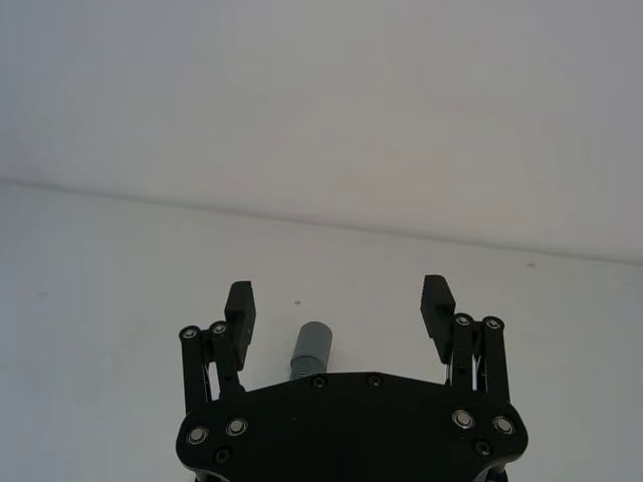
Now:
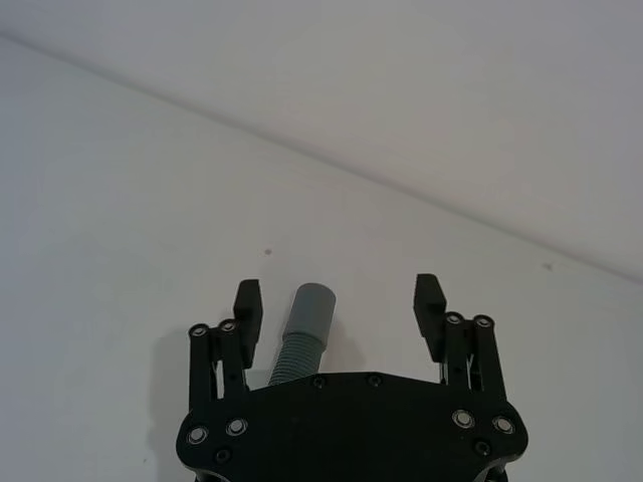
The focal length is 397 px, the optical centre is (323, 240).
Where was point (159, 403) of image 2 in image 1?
hidden
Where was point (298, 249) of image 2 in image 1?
[315, 302]
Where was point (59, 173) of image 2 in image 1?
[109, 285]
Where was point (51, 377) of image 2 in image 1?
[145, 439]
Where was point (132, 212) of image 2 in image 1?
[174, 302]
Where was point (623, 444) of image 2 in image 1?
[617, 393]
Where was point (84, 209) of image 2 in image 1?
[136, 308]
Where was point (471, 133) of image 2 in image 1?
[429, 180]
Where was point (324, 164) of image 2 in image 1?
[318, 232]
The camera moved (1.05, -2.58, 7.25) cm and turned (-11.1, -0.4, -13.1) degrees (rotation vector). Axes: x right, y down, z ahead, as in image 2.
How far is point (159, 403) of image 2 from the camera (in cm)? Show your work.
Match in image 1: hidden, so can't triangulate
Depth ≈ 22.8 cm
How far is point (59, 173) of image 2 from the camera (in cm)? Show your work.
Match in image 1: (109, 285)
Lens distortion: small
Without the rotation = (109, 285) rotated by (11.1, 0.4, 13.1) degrees = (115, 159)
Shift in x = 115 − 59 = 56 px
Pixels from centre = 115 − 323 = -208 px
Depth = (focal length × move right − pixels from centre × move ahead) ÷ shift = (397 × 1.05 − (-208) × 7.25) ÷ 56 = (416.85 − (-1508)) ÷ 56 = 1924.85 ÷ 56 = 34.4 cm
